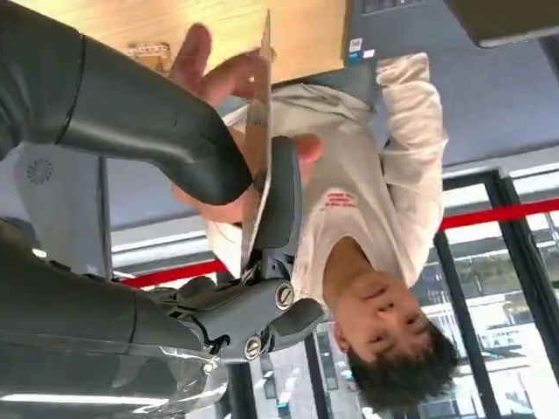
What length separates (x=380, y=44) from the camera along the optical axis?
553mm

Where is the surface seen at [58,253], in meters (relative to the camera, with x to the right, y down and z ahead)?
(-0.750, 0.149, 1.227)

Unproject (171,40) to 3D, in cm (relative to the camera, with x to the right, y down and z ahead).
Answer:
(-14.1, -22.0, 48.3)

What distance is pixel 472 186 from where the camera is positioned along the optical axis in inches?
138.34

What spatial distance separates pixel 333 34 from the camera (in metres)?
0.531

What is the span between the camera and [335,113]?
90.6 cm

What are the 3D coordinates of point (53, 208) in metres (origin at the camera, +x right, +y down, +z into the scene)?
(-0.764, -0.005, 1.225)

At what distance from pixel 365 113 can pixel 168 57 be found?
22.58 inches

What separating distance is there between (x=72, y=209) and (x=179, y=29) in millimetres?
998

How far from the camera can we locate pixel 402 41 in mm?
556

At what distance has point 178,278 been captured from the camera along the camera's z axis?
5.036 ft

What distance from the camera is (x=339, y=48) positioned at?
564mm

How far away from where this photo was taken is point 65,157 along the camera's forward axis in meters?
1.222

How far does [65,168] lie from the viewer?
48.17 inches

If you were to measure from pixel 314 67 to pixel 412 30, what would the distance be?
5.74 inches
